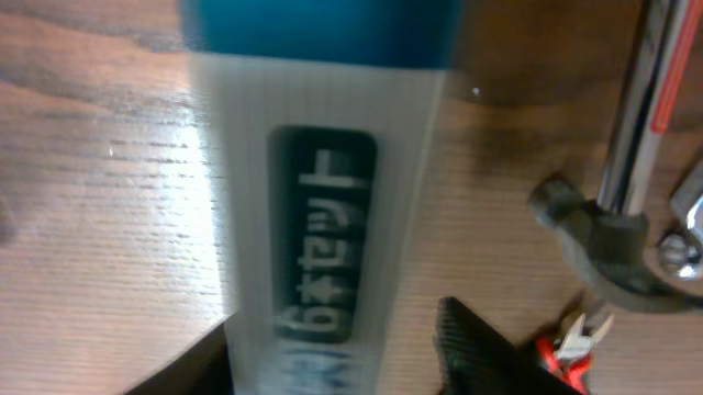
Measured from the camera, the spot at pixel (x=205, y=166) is 11.7 cm away.
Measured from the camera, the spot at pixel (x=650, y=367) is 17.9 cm away.
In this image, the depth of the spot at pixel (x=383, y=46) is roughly 9.2 cm.
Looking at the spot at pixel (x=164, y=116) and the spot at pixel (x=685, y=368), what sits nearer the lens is the spot at pixel (x=164, y=116).
